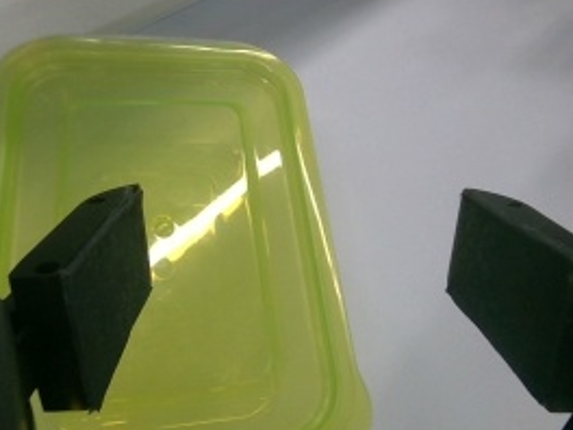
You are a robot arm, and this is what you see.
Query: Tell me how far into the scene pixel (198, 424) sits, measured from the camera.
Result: Close to 17 cm.
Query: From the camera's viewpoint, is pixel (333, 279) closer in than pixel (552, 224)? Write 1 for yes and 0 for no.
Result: 0
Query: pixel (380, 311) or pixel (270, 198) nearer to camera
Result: Pixel (270, 198) is the nearer one.
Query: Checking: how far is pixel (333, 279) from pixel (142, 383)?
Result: Just about 8 cm.
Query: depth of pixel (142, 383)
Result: The depth is 17 cm.
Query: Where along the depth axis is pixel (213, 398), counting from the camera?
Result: 17 cm from the camera.
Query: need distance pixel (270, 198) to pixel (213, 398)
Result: About 8 cm, straight-line.
